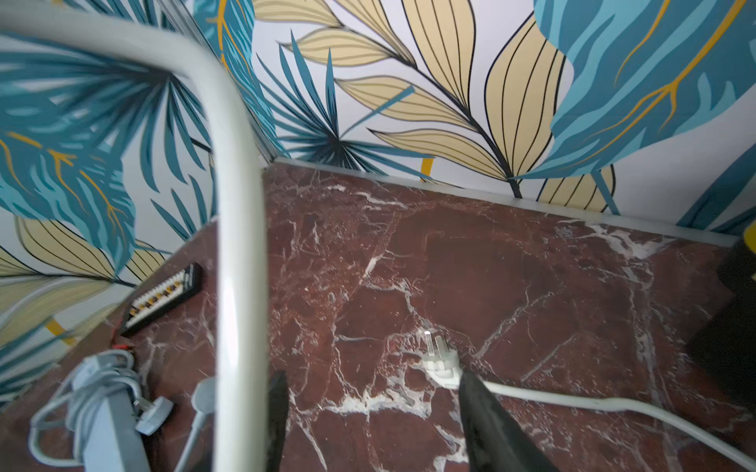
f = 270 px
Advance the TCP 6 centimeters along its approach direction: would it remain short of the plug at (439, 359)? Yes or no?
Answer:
Yes
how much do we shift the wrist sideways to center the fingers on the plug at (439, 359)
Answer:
Right by 6.3 centimeters
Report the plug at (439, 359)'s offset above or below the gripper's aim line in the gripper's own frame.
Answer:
Down by 12.4 centimeters
